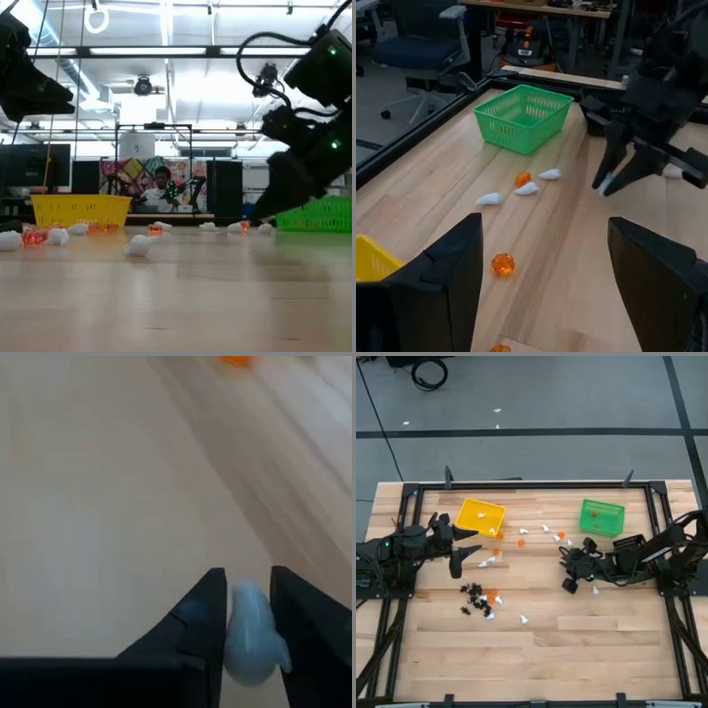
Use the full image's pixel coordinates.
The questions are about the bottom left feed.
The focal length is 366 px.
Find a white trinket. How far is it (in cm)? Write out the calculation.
Location: (250, 635)
Edge pixels: (231, 597), (266, 680)
Size in the image = sqrt((266 - 231)**2 + (680 - 597)**2) = 90 px
Physical size ~ 2.3 cm
Depth = focal length * physical size / size in the image = 366 * 2.3 / 90 = 9.4 cm
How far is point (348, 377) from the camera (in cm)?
20.9
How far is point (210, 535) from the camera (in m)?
0.146
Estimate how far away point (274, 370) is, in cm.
20.7
